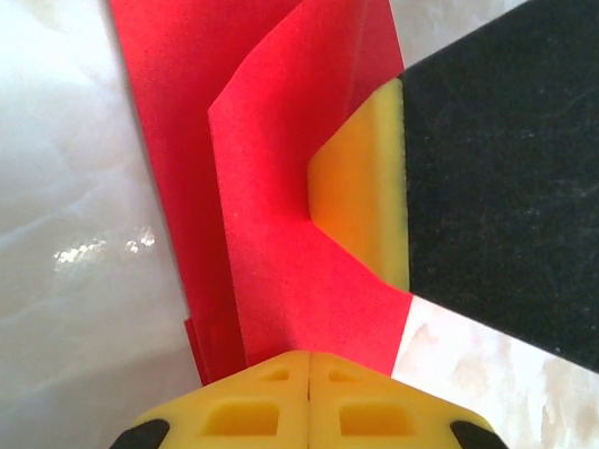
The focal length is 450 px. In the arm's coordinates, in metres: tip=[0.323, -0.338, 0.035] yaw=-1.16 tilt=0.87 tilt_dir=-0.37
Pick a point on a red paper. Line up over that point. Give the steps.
Red paper: at (283, 15)
Where the gripper would land: (266, 361)
Gap right in the image ≈ 0.005 m
Gap up in the image ≈ 0.091 m
Image right, in the arm's axes = (cos(yaw), sin(yaw)) = (cos(-1.16), sin(-1.16)) = (0.399, -0.917)
Image up, in the arm's axes = (-sin(yaw), cos(yaw)) = (0.917, 0.399)
Move = gap right * image right + gap up * image up = 0.005 * (0.399, -0.917) + 0.091 * (0.917, 0.399) = (0.085, 0.032) m
New position = tip + move = (0.323, -0.338) + (0.085, 0.032) = (0.408, -0.306) m
Distance to move = sqrt(0.085^2 + 0.032^2) = 0.091 m
Already lined up (within 0.02 m)? 0.091 >= 0.02, so no
